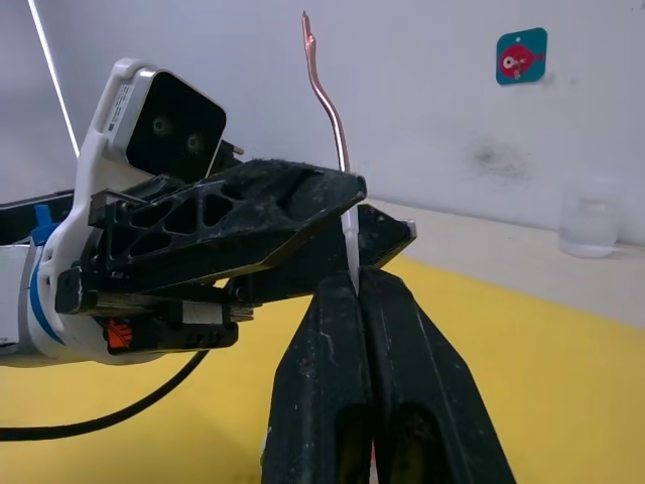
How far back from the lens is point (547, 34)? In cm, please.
Roughly 54.7 cm.
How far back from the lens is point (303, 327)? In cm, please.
Roughly 7.2 cm.
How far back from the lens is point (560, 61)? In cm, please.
Roughly 54.5 cm.
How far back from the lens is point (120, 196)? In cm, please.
Roughly 12.3 cm.
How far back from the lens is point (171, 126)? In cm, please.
Roughly 16.2 cm.
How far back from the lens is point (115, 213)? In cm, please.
Roughly 11.8 cm.
